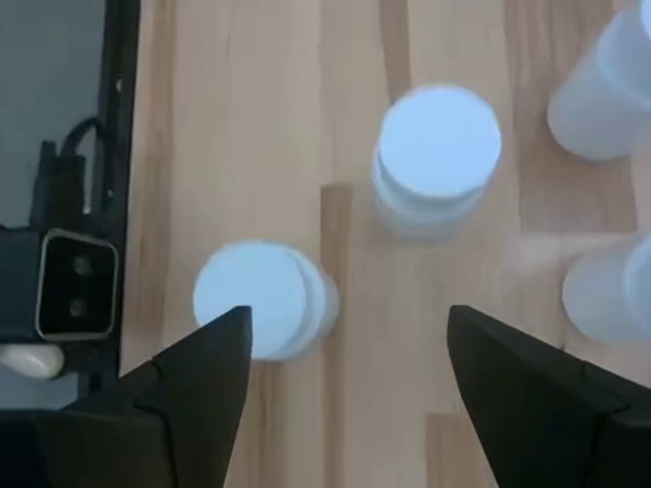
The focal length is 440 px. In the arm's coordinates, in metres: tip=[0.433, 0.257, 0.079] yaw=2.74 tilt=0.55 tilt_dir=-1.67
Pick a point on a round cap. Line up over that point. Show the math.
Round cap: at (438, 144)
Going straight down, the gripper lands at: (368, 319)
Error right in the image ≈ 0.025 m
Error up in the image ≈ 0.052 m
Image right, in the arm's axes = (cos(yaw), sin(yaw)) = (cos(2.74), sin(2.74)) = (-0.920, 0.391)
Image up, in the arm's axes = (-sin(yaw), cos(yaw)) = (-0.391, -0.920)
Move = error right × image right + error up × image up = 0.025 × (-0.920, 0.391) + 0.052 × (-0.391, -0.920) = (-0.043, -0.038) m
Goal = tip + move = (0.433, 0.257) + (-0.043, -0.038) = (0.390, 0.219) m
Length of the move = √((-0.043)² + (-0.038)²) = 0.057 m
Lined up to begin with (within 0.02 m)? 0.057 ≥ 0.02, so no
